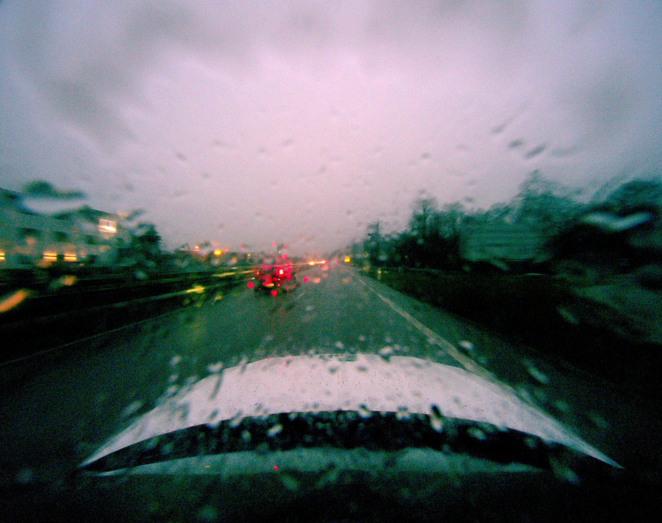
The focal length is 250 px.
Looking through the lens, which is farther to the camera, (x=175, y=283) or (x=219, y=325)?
(x=175, y=283)

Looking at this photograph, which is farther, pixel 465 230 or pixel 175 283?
pixel 175 283

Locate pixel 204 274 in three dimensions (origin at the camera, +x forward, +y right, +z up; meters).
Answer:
(12.00, -6.33, -0.69)

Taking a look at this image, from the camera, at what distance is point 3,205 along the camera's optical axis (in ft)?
88.2

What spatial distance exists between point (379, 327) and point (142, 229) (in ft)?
190

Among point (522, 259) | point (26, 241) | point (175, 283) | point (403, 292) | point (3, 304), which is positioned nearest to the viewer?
point (3, 304)

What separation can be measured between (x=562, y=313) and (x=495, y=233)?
7.11 m

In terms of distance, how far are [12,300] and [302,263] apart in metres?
62.1

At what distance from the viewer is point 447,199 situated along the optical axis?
32.8ft

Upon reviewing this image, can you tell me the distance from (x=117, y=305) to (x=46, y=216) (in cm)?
3789

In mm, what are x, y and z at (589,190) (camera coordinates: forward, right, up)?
(8466, 8669, 2332)

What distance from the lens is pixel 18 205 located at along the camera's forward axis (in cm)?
2812

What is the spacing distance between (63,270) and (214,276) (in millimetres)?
23943

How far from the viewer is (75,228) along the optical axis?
34.5 m

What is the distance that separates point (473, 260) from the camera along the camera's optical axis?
32.1ft

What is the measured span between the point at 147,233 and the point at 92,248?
12.7 metres

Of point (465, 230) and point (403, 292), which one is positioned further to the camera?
point (403, 292)

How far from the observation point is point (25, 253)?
94.8ft

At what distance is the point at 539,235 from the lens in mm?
9418

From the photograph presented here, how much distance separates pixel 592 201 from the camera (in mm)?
8532

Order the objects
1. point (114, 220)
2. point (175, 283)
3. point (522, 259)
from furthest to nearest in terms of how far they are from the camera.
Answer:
1. point (114, 220)
2. point (175, 283)
3. point (522, 259)

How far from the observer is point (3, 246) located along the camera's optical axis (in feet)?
88.1

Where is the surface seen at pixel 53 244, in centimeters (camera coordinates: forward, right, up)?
(3178, -3621, 198)
